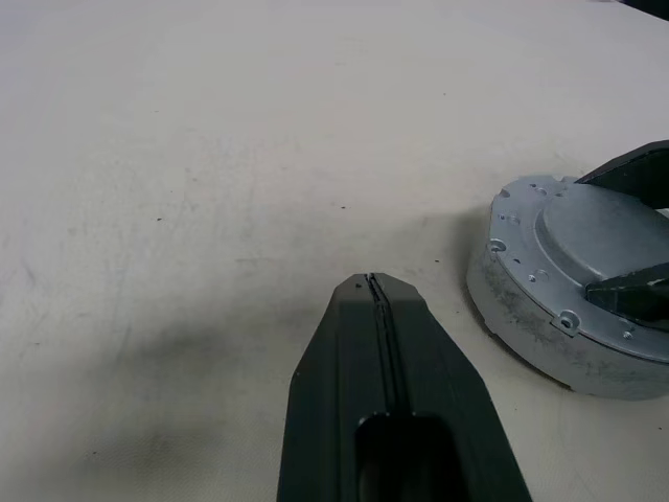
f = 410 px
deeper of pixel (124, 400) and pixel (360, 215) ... pixel (360, 215)
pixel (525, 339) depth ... 14 cm
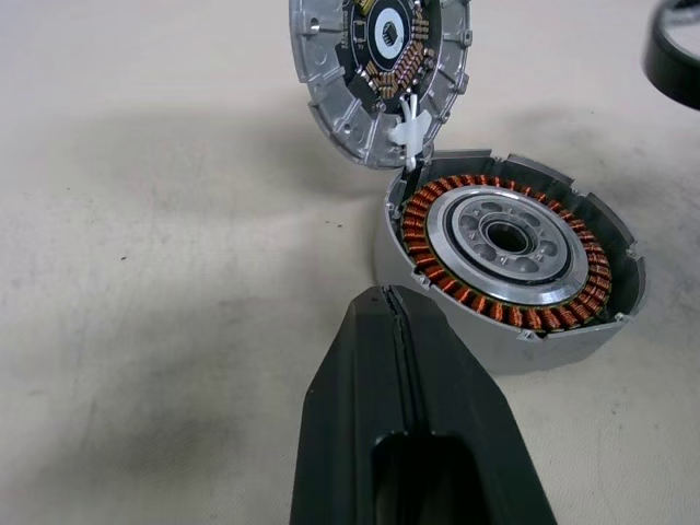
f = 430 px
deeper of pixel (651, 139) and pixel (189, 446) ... pixel (651, 139)
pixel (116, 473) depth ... 11 cm
